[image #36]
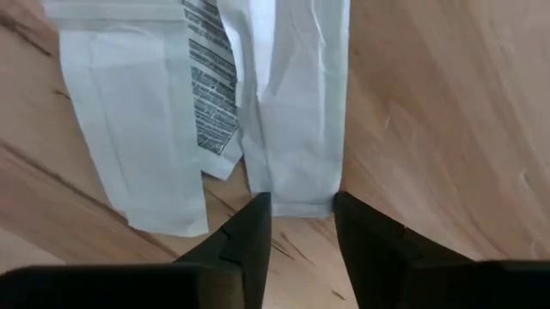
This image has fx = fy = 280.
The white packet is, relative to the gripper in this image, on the left.
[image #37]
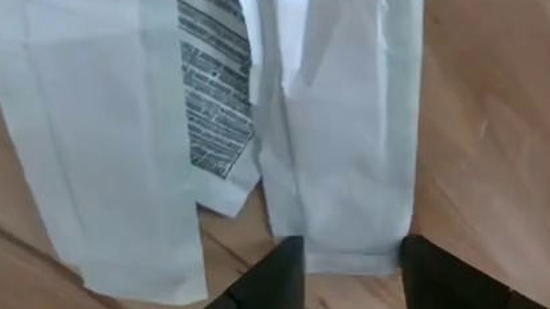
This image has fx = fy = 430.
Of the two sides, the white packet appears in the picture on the left.
